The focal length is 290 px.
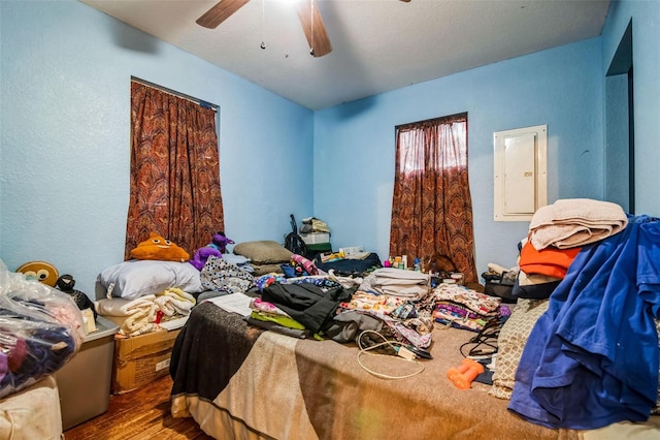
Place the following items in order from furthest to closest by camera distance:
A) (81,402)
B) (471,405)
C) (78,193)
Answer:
(78,193) → (81,402) → (471,405)

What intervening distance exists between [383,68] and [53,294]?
125 inches

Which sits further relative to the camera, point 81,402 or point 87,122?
point 87,122

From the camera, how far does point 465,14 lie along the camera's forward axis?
225 cm

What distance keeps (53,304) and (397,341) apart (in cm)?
146

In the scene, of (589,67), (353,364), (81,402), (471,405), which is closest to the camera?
(471,405)

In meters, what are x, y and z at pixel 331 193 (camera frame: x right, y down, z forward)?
(0.02, -0.37, 4.10)

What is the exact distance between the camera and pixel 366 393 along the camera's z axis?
102cm

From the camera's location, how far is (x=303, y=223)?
3990 mm

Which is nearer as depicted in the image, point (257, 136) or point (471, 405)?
point (471, 405)

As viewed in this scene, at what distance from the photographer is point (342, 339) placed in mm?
1275

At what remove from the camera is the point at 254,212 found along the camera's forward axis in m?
3.42

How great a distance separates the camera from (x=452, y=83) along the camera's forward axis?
321cm

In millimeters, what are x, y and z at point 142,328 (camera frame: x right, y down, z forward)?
(-1260, 733, 1956)

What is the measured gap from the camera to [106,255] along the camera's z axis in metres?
2.25

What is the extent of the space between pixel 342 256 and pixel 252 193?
1.32 m

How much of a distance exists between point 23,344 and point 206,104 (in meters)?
2.57

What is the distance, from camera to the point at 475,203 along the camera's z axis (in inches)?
121

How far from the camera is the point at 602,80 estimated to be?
2.49 m

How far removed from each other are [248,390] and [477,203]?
109 inches

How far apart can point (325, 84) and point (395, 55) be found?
3.05 ft

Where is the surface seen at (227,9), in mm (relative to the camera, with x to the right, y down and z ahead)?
(-633, -1294, 1791)

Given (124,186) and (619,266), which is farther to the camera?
(124,186)
